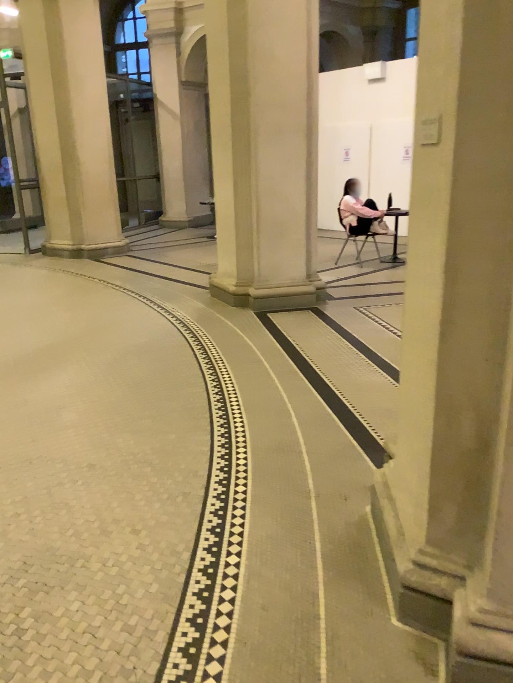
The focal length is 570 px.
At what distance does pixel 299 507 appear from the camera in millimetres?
2574

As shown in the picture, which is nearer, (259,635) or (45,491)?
(259,635)

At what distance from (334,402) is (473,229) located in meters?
2.20

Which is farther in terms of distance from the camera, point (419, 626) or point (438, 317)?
point (419, 626)

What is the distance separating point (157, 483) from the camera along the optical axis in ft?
9.12

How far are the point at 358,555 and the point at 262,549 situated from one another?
15.1 inches

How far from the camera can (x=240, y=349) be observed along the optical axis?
15.2 ft

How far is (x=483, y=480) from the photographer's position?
1721mm

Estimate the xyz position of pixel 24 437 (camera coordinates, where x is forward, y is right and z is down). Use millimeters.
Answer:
(3275, -1338, 600)

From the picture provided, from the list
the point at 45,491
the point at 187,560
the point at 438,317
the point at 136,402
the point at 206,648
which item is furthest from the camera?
the point at 136,402

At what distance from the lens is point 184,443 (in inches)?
125

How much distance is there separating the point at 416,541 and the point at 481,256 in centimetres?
100

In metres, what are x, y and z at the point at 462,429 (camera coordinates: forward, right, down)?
(1.72, 0.63, 0.29)

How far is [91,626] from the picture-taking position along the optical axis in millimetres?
1931

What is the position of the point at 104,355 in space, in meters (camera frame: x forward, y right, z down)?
(4.58, -1.22, 0.17)

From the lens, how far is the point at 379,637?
1.86 m

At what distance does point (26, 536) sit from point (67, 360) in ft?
7.36

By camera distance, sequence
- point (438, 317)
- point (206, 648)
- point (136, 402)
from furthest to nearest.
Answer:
1. point (136, 402)
2. point (206, 648)
3. point (438, 317)

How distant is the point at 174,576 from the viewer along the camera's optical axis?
215cm

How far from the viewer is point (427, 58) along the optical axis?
5.59ft

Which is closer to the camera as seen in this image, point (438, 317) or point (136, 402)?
point (438, 317)

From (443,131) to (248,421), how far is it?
2.19m

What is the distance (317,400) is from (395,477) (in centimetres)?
143
